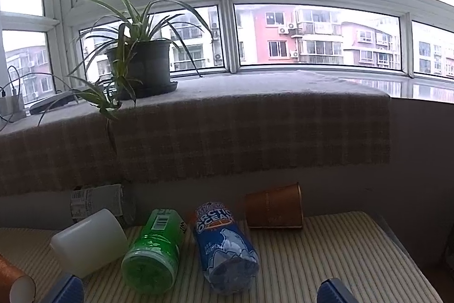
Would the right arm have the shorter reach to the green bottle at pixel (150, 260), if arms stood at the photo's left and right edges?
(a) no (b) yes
(a) no
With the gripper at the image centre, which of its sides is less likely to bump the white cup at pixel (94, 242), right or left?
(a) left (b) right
(b) right
